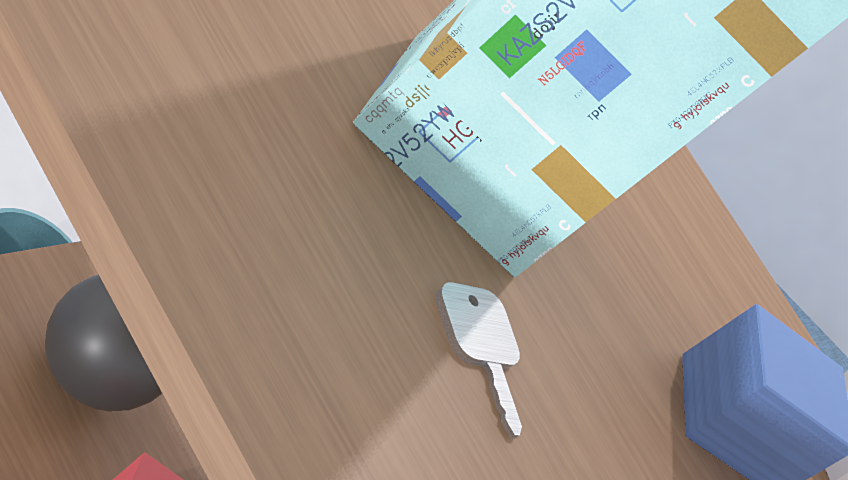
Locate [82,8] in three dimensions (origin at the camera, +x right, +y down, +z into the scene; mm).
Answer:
(-92, -62, 421)

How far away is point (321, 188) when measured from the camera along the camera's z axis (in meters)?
0.447

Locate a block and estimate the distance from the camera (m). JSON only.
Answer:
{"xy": [765, 400], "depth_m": 0.486}

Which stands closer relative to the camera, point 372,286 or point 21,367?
point 372,286

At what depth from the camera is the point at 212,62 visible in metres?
0.446

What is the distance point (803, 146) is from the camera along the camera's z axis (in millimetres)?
3172

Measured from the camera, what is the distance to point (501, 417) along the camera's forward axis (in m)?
0.442

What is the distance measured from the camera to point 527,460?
44.0 centimetres

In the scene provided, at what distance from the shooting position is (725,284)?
0.579m

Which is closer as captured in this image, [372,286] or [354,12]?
[372,286]

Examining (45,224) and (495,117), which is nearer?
(495,117)

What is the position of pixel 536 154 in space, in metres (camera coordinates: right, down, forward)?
(0.033, -0.025, 0.462)

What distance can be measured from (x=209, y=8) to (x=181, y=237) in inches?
3.65

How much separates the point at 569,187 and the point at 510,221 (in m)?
0.023

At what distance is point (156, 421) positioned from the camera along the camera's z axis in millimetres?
683

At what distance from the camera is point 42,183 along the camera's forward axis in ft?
3.548

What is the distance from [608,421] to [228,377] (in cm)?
14.4

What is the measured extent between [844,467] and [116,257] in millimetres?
283
